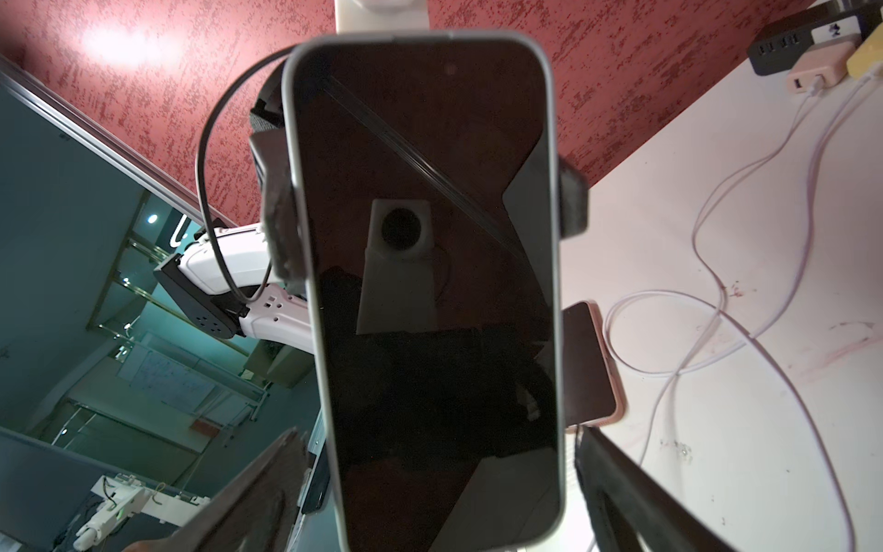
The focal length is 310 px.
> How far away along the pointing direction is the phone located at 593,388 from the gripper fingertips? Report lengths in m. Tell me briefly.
Close to 0.183 metres.
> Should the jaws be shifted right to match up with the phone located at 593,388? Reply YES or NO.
YES
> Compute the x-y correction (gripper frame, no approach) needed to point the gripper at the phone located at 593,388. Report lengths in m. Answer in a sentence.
Move the gripper 0.168 metres to the right and 0.166 metres down.
